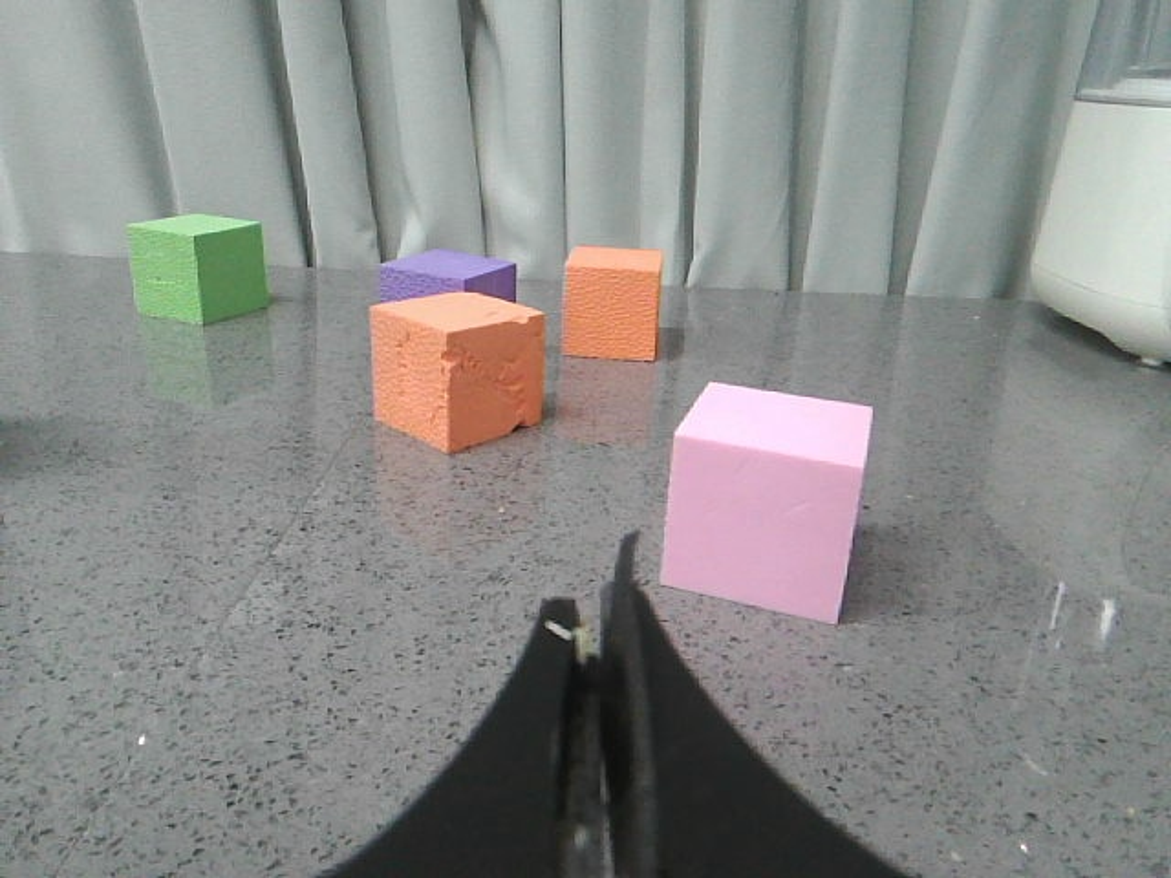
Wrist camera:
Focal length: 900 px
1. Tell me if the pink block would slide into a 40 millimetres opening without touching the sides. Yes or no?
no
